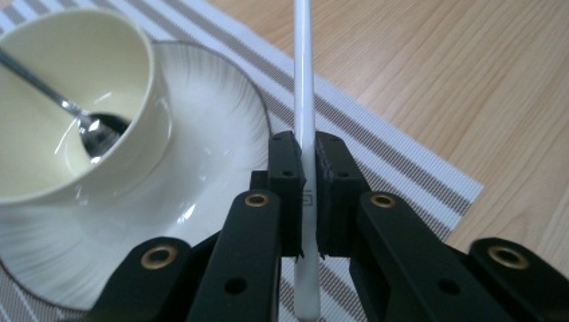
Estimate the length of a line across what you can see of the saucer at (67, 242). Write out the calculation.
True size ~ 17.2 cm
Edge pixels: (38, 296), (243, 75)
Size in the image = sqrt((243 - 38)**2 + (296 - 75)**2) = 301 px
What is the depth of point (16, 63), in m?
0.175
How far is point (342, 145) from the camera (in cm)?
10.3
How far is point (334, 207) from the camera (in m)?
0.084
